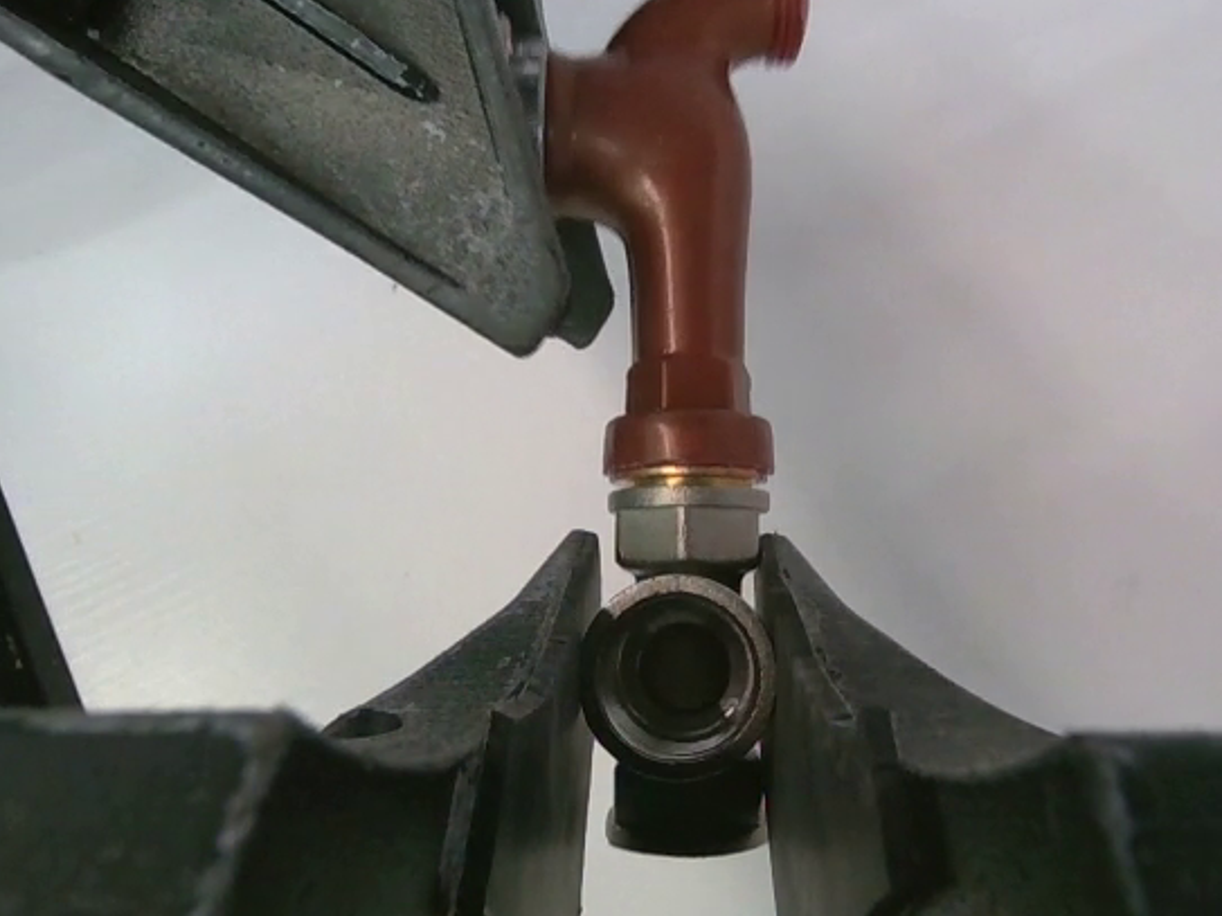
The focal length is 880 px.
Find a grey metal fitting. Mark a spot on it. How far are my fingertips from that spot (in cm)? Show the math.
Where the fingertips would meet: at (680, 551), depth ≈ 14.9 cm
Grey metal fitting: at (696, 525), depth ≈ 13.4 cm
Forward = object depth − fingertip depth = 13.4 − 14.9 = -1.5 cm
Right of the fingertips ≈ 0.3 cm
Down from the fingertips ≈ -0.6 cm
Straight-line distance = √(forward² + right² + down²) = √((-1.5)² + 0.3² + (-0.6)²) = 1.6 cm
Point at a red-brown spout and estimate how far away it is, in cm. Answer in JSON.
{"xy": [647, 142], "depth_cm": 14.1}
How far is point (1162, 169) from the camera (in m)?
0.369
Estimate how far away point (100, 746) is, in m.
0.034
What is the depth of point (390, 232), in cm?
12.3
